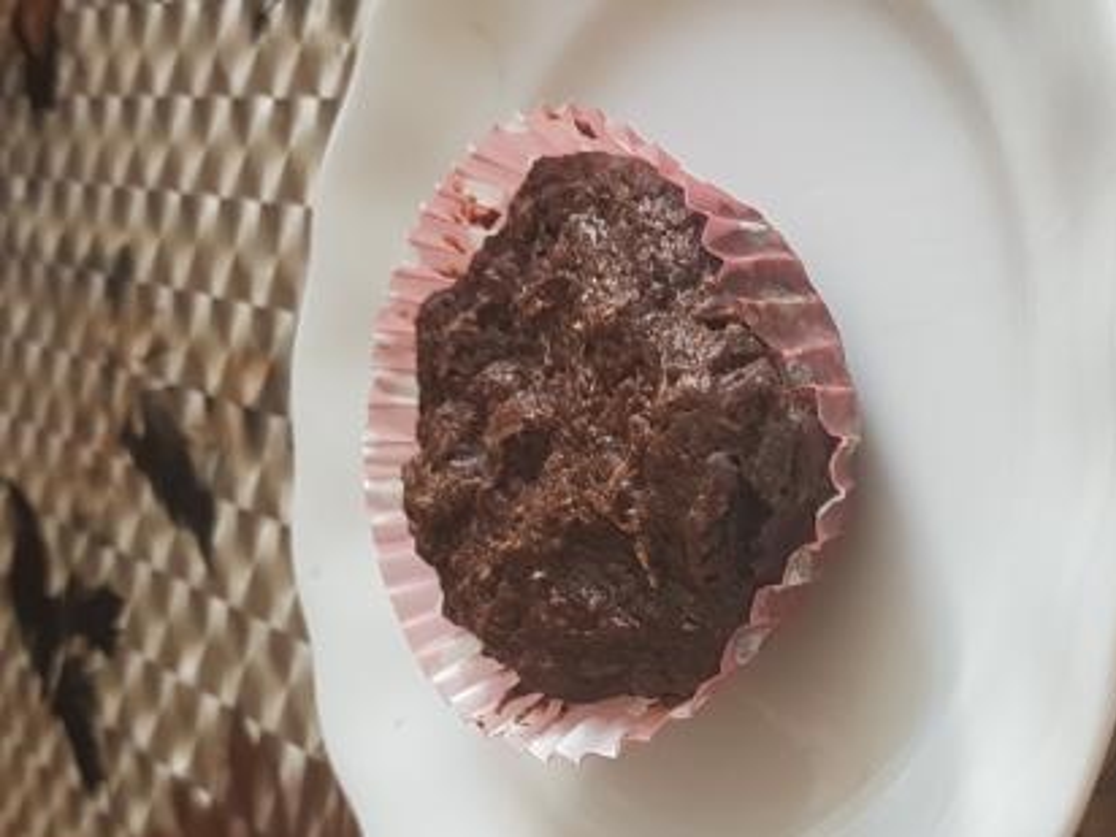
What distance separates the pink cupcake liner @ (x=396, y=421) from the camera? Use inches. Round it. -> 13 in.
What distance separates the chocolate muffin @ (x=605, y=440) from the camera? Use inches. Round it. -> 11 in.
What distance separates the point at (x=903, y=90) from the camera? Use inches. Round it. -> 11 in.
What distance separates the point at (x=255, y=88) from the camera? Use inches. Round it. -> 15 in.
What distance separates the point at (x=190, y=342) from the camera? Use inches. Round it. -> 16 in.
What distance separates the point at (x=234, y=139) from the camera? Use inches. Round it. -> 16 in.
